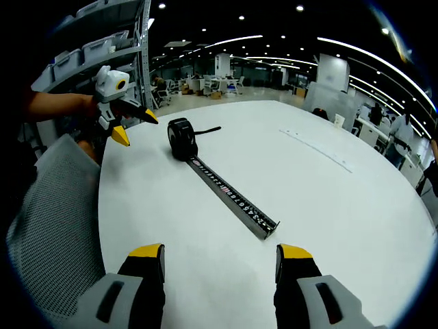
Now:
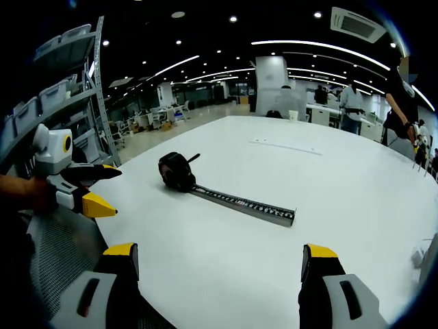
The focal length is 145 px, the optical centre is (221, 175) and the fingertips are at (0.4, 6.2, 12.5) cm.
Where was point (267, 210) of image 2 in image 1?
[248, 209]
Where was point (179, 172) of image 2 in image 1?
[181, 139]
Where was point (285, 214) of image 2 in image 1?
[263, 222]
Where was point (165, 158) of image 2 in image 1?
[173, 122]
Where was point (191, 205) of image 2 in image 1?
[180, 175]
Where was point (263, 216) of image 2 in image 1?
[240, 214]
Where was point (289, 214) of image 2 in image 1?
[268, 226]
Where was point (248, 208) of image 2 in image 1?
[229, 199]
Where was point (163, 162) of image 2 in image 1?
[171, 125]
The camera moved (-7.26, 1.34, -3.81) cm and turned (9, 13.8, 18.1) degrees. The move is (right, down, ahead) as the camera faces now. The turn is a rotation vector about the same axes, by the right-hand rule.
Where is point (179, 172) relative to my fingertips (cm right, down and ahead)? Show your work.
In image 1: (181, 139)
Lens distortion: small
With the camera's turn undone = (181, 139) rotated by (-9, -13.8, -18.1) degrees = (135, 181)
Parallax in x = 135 - 179 = -44 px
Pixels from centre = 135 - 221 = -86 px
Depth = (focal length × move right - pixels from centre × move ahead) / parallax = (145 × (-7.26) - (-86) × (-3.81)) / (-44) = (-1052.7 - 327.66) / (-44) = -1380.36 / (-44) = 31.4 cm
Right of the camera = (x - centre x) × depth / focal length = (179 - 221) × 31.4 / 145 = -9.1 cm
Down from the camera = (y - centre y) × depth / focal length = (172 - 175) × 31.4 / 145 = -0.6 cm
Offset = (right, down, depth) - fingertips = (-9.1, -0.6, 31.4) - (0.4, 6.2, 12.5) = (-9.5, -6.8, 18.9) cm
Would the fingertips close on that exact spot? no
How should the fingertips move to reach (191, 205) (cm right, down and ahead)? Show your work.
In image 1: (180, 175)
Lens distortion: small
With the camera's turn undone = (180, 175) rotated by (-9, -13.8, -18.1) degrees = (144, 219)
Parallax in x = 144 - 191 = -47 px
Pixels from centre = 144 - 221 = -77 px
Depth = (focal length × move right - pixels from centre × move ahead) / parallax = (145 × (-7.26) - (-77) × (-3.81)) / (-47) = (-1052.7 - 293.37) / (-47) = -1346.07 / (-47) = 28.6 cm
Right of the camera ≈ -6.0 cm
Down from the camera ≈ 6.2 cm
Offset = (right, down, depth) - fingertips = (-6.0, 6.2, 28.6) - (0.4, 6.2, 12.5) = (-6.4, 0.0, 16.1) cm
Would the fingertips close on that exact spot? no
